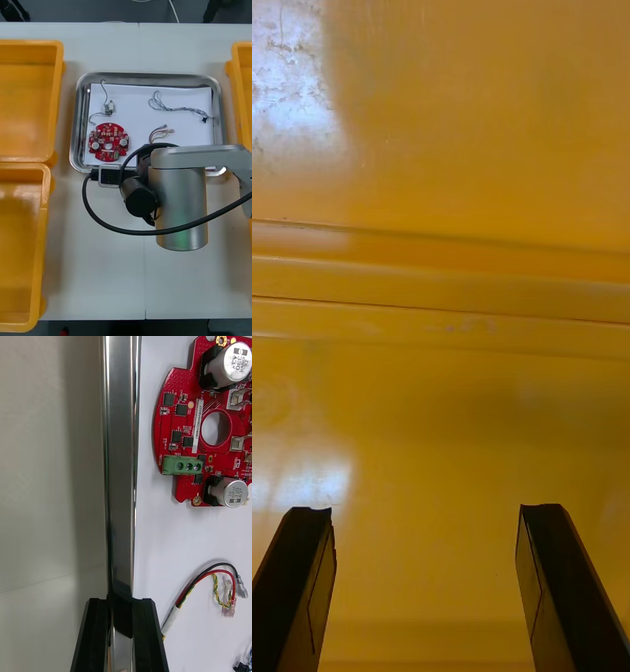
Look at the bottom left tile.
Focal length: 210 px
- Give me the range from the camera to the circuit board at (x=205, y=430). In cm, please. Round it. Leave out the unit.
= 15
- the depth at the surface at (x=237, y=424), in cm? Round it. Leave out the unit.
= 15
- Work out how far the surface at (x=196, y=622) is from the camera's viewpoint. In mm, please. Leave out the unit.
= 205
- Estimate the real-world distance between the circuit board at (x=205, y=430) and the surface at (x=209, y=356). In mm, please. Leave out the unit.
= 45
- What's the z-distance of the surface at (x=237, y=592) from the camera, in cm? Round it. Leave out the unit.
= 21
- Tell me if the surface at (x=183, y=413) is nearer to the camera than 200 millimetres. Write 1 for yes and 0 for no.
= 1
